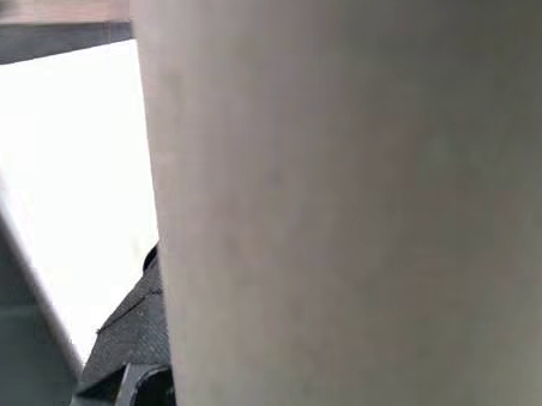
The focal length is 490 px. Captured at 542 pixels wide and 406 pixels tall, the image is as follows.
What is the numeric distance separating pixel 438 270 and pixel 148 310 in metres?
0.043

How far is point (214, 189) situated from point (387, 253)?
0.019 m

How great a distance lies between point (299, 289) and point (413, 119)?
21mm

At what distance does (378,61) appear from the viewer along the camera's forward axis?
4.1 cm

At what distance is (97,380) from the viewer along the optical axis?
0.211 ft

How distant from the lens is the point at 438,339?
2.08 inches

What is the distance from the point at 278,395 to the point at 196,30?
0.140ft

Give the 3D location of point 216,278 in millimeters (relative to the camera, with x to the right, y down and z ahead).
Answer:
(-6, 9, 56)

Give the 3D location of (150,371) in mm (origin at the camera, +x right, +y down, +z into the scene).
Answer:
(-16, 22, 65)

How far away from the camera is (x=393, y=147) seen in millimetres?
44

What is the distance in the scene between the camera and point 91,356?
0.068 metres

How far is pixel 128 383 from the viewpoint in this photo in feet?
0.209

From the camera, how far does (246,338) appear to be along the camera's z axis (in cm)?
5.7

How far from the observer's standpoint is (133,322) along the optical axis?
7.1cm

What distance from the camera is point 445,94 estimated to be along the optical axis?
0.136 feet

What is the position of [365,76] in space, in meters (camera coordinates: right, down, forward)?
(0.008, -0.011, 0.042)

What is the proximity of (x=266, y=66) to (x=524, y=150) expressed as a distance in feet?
0.081
